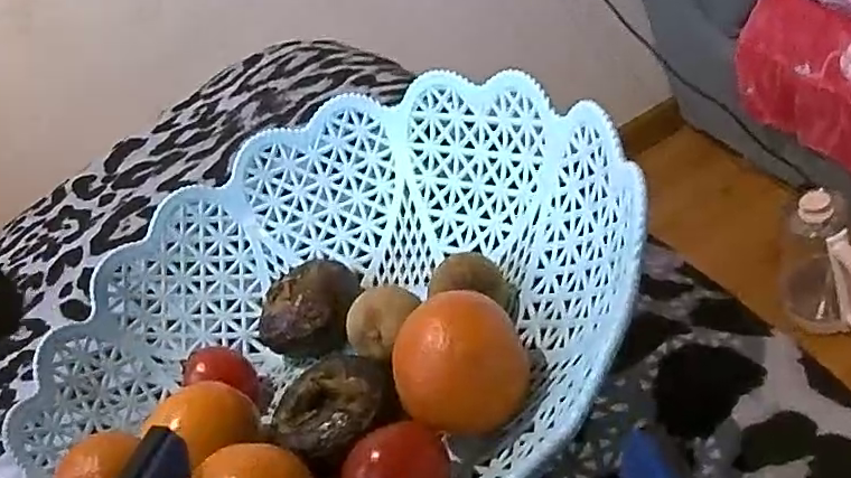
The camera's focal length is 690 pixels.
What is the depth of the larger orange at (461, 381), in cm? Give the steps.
Actual span ≈ 3.7 cm
Endpoints: (461, 291), (461, 436)
Span in the image = 436 − 291 = 145 px
Distance from the camera = focal length × actual span ÷ span in the image = 690 × 3.7 ÷ 145 = 17.6 cm
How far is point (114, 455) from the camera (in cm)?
16.9
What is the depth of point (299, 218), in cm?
28.1
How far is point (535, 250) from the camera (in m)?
0.213
